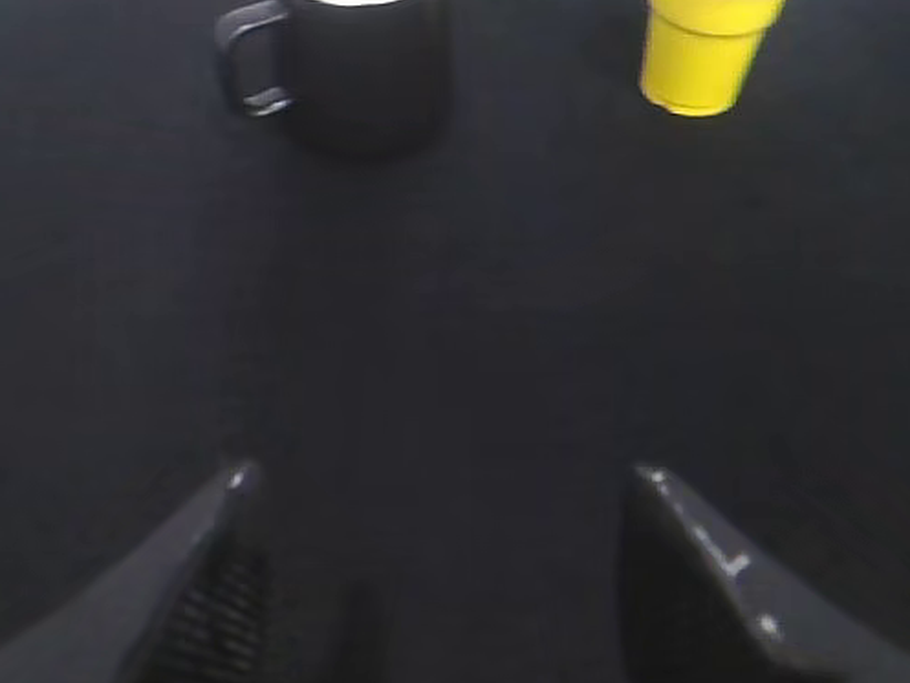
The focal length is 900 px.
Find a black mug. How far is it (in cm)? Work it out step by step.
Pixel: (356, 17)
Edges: (215, 32), (447, 32)
Size in the image = 447 − 215 = 232 px
Actual size ≈ 10.3 cm
Distance = focal length × actual size / size in the image = 900 × 10.3 / 232 = 40.0 cm
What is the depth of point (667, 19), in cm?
42.3
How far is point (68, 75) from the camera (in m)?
0.462
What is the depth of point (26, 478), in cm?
31.0
